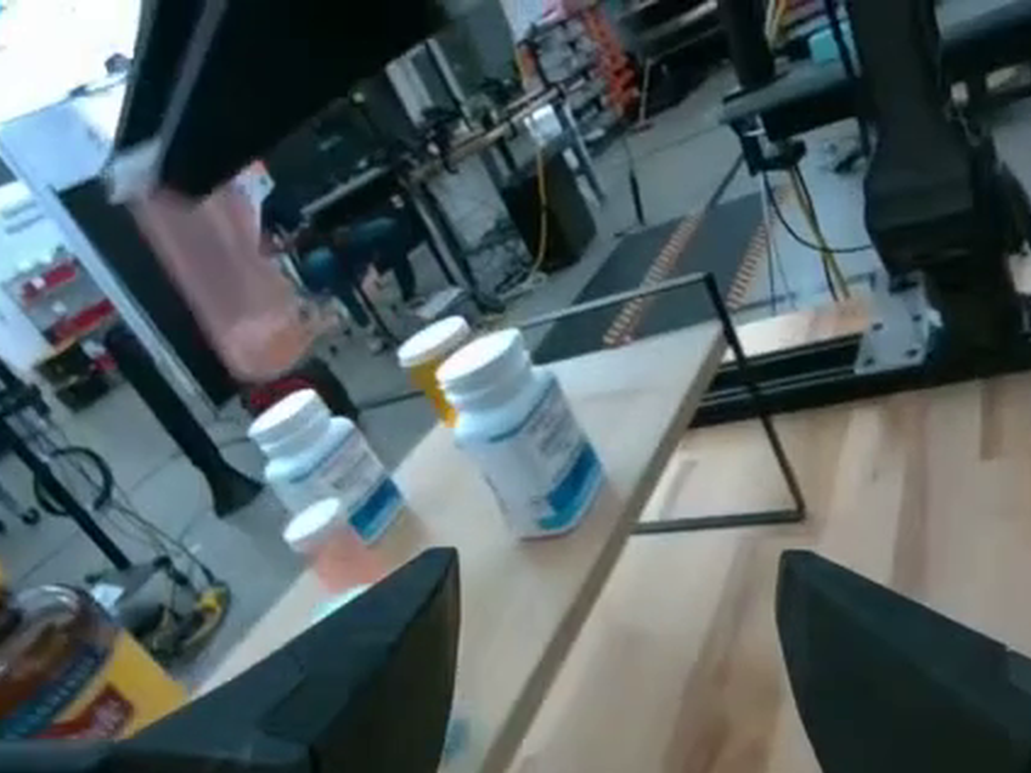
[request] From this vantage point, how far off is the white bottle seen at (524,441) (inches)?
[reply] Roughly 12.6 in.
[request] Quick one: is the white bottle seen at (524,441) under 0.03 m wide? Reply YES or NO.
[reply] NO
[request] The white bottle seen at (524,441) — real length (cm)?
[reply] 8.9 cm or so.
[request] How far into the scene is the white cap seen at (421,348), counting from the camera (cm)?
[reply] Looks like 45.5 cm.
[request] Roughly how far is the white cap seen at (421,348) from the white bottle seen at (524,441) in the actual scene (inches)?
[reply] Estimated: 6.2 in.
